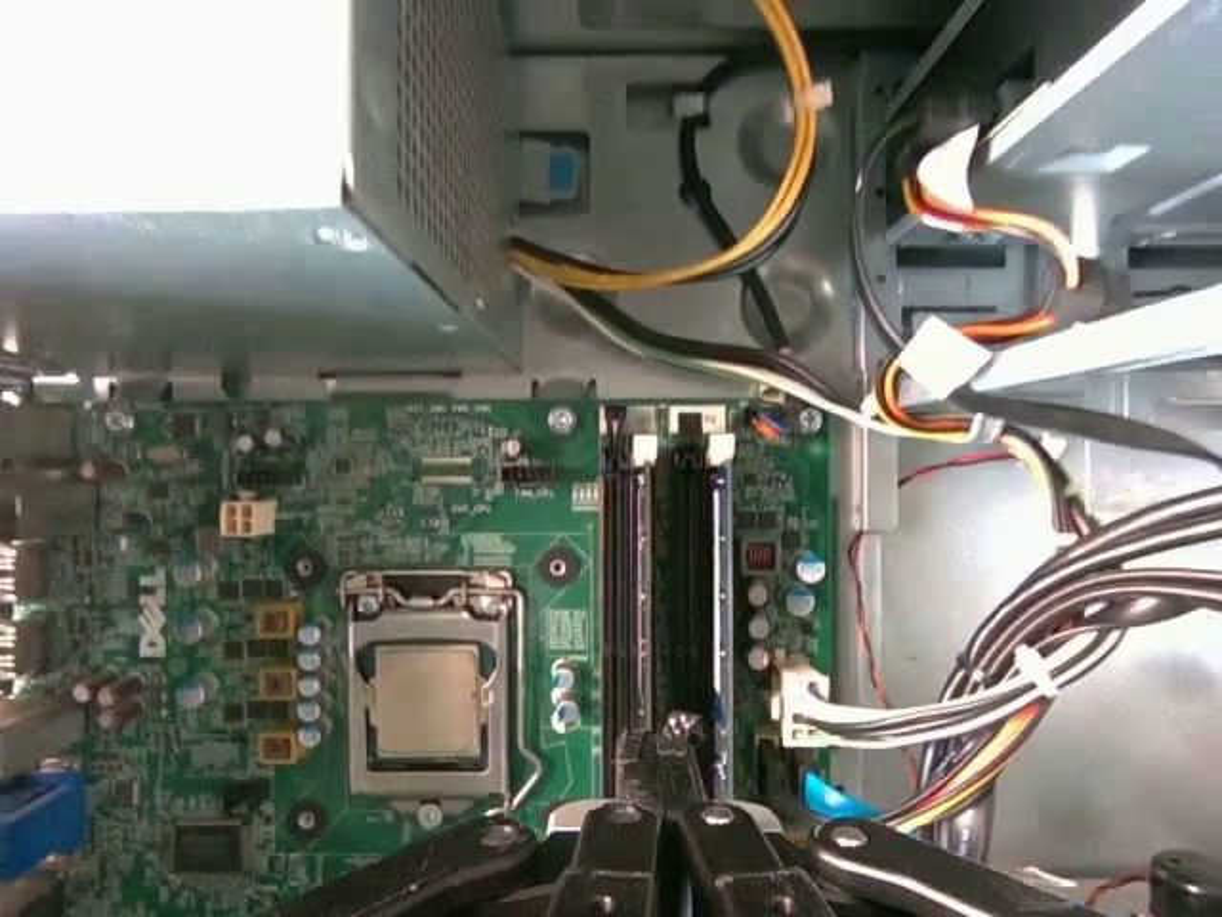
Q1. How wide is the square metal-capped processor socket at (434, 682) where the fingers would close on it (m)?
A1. 0.031 meters

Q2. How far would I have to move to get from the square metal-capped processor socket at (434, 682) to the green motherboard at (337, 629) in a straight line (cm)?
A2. 3.3 centimeters

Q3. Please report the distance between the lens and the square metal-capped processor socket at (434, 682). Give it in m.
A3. 0.218 meters

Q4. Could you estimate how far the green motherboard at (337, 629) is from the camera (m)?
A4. 0.222 meters

